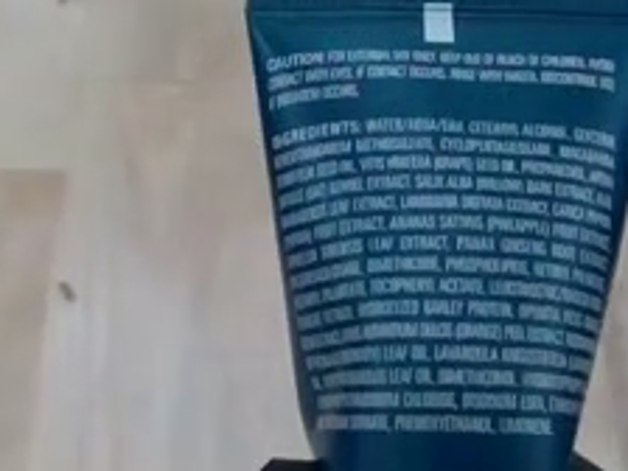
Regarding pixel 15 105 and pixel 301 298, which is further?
pixel 15 105

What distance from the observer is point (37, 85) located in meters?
0.368

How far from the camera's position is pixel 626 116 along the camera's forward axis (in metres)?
0.093

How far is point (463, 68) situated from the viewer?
9.3 cm

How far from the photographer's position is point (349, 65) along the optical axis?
0.309 feet

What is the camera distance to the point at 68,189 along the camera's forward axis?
13.30 inches

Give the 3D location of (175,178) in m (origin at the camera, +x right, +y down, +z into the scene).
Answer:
(-0.051, -0.021, 0.344)

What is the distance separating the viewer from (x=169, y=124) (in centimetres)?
36.0

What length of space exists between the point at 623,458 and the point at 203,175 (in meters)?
0.180

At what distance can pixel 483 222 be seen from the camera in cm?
8.9

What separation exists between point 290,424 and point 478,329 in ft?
0.682

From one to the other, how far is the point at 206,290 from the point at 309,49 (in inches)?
8.90

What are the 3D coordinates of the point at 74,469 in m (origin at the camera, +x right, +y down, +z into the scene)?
(-0.073, 0.072, 0.274)

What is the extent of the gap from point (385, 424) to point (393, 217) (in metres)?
0.020

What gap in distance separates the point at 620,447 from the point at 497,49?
0.229 m

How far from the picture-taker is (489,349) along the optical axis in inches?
3.40

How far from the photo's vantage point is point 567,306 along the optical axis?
0.088m

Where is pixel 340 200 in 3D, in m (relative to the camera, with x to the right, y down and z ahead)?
(0.003, -0.003, 0.092)

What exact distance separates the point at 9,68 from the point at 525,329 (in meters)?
0.326

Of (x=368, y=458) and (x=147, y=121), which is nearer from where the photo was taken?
(x=368, y=458)
